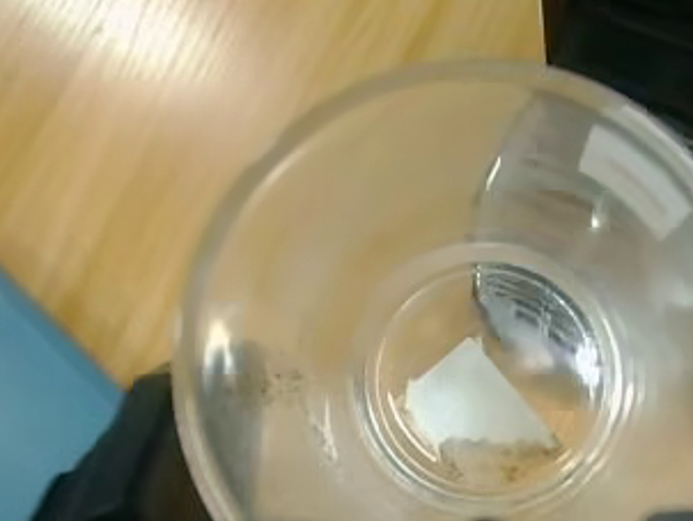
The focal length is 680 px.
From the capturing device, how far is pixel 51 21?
0.310 metres

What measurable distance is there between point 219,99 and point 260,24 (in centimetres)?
3.2

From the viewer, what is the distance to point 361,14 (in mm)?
266

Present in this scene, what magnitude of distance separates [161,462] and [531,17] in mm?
205

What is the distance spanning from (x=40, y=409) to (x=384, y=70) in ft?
0.553

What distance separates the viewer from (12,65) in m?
0.309

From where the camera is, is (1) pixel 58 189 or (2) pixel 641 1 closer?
(2) pixel 641 1

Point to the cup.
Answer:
(476, 327)

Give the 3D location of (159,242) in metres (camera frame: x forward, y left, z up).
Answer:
(0.263, 0.065, 0.005)

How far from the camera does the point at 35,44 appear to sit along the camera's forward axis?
0.309 m

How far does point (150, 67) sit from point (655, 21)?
0.627 ft

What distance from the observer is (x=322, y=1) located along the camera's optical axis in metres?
0.273

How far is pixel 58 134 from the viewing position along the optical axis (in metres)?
0.292

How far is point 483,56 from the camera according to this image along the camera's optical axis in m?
0.245

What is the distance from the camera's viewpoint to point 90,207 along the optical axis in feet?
0.909

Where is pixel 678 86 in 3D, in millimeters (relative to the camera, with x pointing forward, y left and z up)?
(176, -86, 46)
